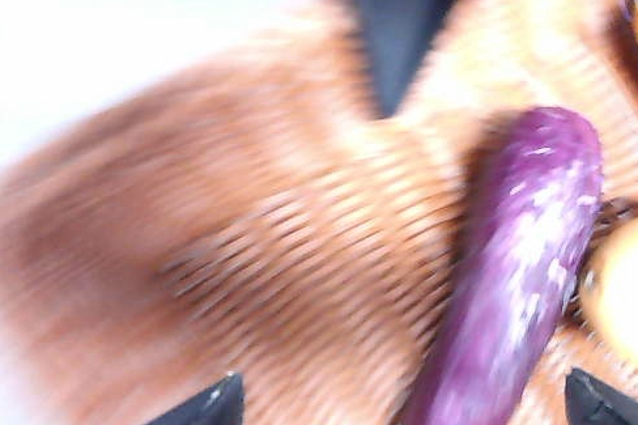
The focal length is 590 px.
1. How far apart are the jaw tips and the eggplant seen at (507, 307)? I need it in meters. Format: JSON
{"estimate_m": 0.058}
